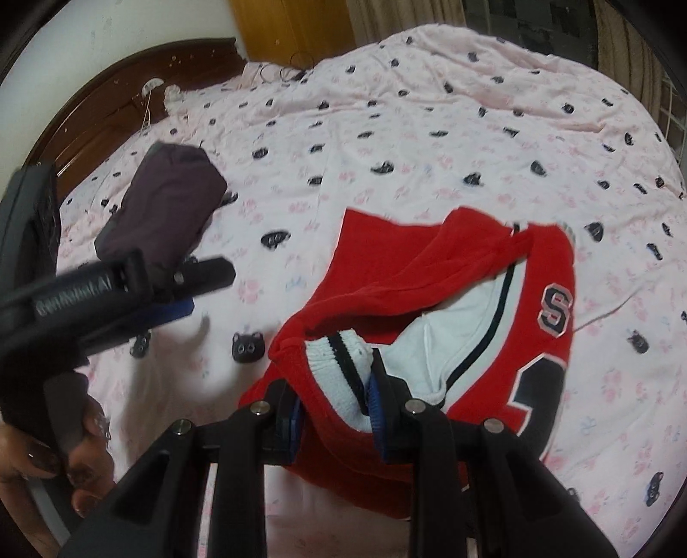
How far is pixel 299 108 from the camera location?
59.0cm

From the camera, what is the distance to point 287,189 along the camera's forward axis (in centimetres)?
33.5

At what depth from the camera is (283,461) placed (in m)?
0.065

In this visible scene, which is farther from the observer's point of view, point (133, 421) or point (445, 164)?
point (445, 164)

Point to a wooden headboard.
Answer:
(112, 107)

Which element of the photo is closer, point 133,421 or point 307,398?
point 307,398

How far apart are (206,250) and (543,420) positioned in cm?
35.8

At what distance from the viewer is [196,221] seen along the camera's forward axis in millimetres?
312

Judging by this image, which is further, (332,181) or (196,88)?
(196,88)

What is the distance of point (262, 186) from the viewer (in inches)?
14.19

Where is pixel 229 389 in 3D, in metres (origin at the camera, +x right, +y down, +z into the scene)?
(-0.078, 0.074, 0.175)

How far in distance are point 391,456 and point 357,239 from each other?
0.619ft

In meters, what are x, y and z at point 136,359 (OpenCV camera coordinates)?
(-0.201, 0.071, 0.205)

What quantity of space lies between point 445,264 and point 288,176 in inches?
11.47

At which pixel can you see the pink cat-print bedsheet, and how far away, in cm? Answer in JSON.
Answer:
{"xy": [430, 129], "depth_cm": 37.5}

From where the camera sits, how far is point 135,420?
0.538ft

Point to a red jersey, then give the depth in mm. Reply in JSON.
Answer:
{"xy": [434, 292], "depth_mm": 144}

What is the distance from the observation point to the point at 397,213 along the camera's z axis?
25.7cm

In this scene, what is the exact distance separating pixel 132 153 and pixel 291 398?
1.002 meters

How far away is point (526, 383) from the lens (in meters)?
0.105
